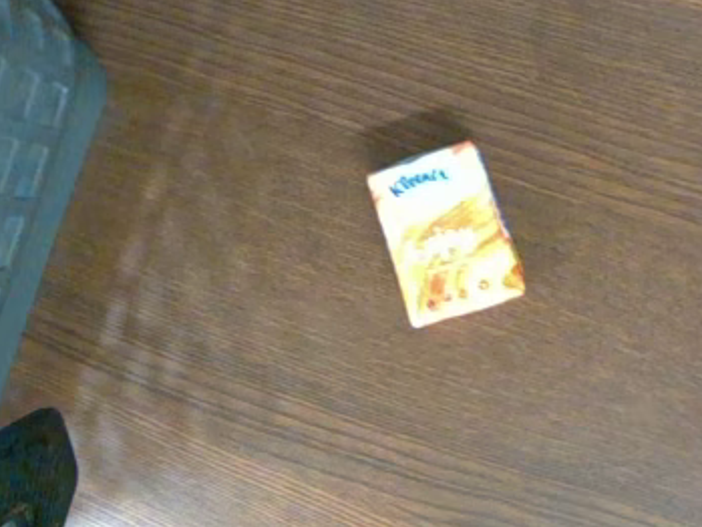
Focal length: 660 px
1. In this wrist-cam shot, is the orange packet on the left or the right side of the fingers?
Right
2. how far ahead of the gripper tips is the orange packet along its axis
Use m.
Roughly 0.19 m
